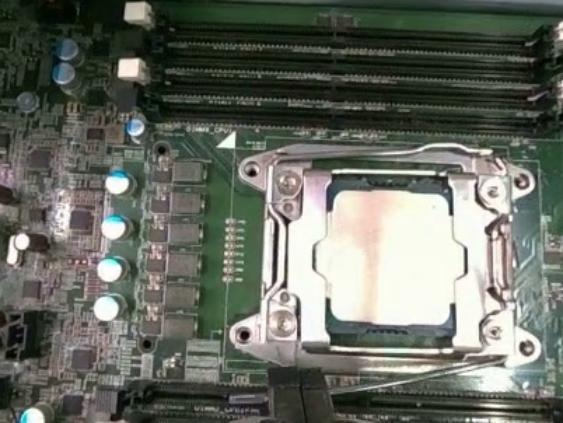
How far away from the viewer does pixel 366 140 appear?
0.195 m

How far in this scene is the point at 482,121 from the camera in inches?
7.67

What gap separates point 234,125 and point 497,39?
10.0 cm

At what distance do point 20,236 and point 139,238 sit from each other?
38mm

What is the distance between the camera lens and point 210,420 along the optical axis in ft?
0.588

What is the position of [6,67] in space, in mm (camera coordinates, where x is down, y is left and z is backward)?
(-52, 100, -195)

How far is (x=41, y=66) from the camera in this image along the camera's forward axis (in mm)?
196

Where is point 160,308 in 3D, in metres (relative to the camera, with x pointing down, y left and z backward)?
(0.032, 0.040, -0.186)

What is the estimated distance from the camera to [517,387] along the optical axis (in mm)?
188

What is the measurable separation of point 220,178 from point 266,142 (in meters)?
0.021

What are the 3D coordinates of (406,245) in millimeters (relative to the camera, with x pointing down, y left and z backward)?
(11, -41, -184)

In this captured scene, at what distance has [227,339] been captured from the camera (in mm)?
187

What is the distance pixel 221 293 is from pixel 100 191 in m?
0.055

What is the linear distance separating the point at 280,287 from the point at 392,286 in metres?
0.036

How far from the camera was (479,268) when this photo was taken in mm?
186

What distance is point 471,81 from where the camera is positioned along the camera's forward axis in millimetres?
199

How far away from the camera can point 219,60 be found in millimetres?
193

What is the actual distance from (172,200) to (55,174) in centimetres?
4.4
